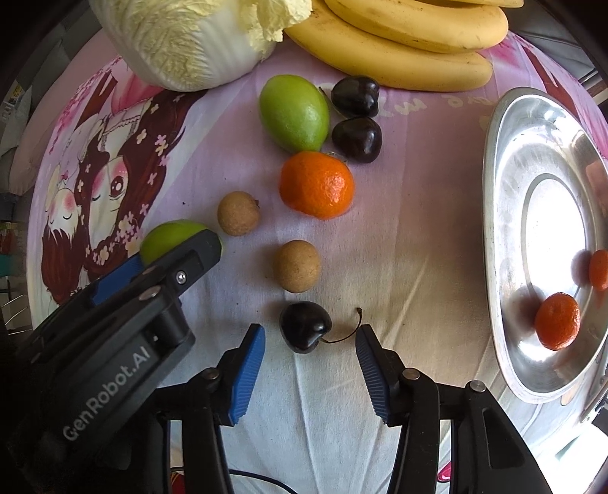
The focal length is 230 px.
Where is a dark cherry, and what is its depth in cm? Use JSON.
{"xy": [303, 321], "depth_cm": 11.5}
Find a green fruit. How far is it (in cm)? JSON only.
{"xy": [294, 110], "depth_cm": 9.8}
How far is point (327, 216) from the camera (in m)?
0.109
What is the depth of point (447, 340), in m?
0.119
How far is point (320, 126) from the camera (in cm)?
10.5
